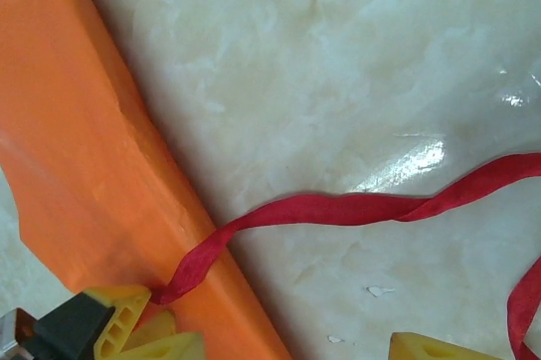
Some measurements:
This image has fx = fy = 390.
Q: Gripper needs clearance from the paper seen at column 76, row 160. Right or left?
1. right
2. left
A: 1. right
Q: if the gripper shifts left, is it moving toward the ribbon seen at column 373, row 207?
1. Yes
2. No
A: 2. No
